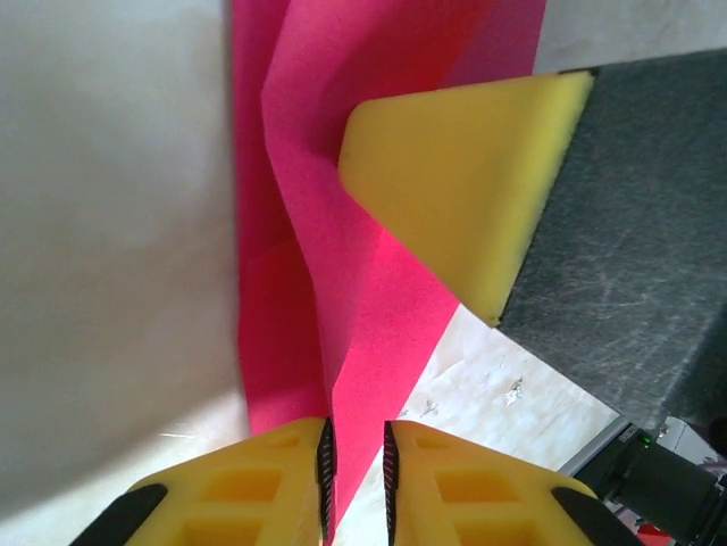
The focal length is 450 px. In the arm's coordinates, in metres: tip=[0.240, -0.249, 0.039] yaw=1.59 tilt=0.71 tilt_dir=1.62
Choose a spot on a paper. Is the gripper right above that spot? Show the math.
Paper: pixel (344, 317)
Going straight down, the gripper lands at: (301, 388)
Offset right in the image ≈ 0.013 m
Offset up in the image ≈ 0.015 m
Image right, in the arm's axes = (cos(yaw), sin(yaw)) = (cos(1.59), sin(1.59)) = (-0.019, 1.000)
Image up, in the arm's axes = (-sin(yaw), cos(yaw)) = (-1.000, -0.019)
Move = offset right × image right + offset up × image up = 0.013 × (-0.019, 1.000) + 0.015 × (-1.000, -0.019) = (-0.015, 0.013) m
Target = tip + move = (0.240, -0.249) + (-0.015, 0.013) = (0.225, -0.236) m
Length of the move = √((-0.015)² + 0.013²) = 0.01985 m
Lined up (within 0.02 m)? 0.01985 < 0.02, so yes
